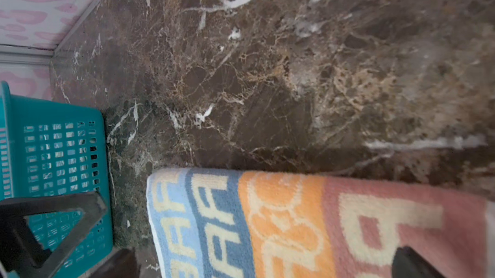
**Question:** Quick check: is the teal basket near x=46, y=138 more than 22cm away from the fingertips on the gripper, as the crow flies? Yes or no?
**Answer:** yes

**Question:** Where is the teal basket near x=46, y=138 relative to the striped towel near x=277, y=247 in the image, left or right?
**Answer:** left

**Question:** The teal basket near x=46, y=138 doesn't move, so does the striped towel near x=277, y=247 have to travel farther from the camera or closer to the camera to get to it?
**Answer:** farther

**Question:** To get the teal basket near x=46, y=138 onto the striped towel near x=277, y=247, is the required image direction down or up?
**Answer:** down

